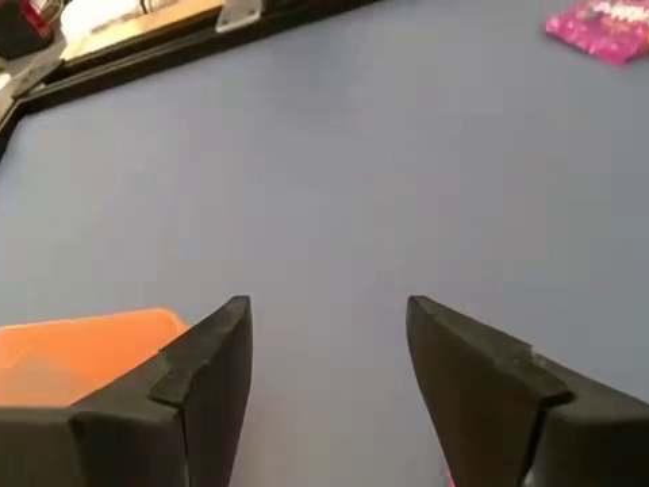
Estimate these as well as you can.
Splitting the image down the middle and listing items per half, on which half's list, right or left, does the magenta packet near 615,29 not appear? left
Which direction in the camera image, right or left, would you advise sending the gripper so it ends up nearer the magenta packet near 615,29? right
